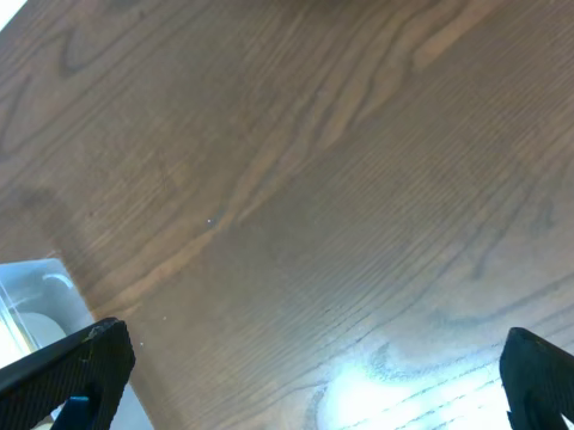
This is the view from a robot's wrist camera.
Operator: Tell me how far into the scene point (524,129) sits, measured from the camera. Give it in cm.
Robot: 32.0 cm.
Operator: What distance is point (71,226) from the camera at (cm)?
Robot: 44.7 cm.
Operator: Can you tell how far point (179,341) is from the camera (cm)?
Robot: 41.9 cm.
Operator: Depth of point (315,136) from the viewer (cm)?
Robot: 36.8 cm.
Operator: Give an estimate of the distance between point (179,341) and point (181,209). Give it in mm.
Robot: 140 mm.
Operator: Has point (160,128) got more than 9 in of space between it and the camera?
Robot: Yep.
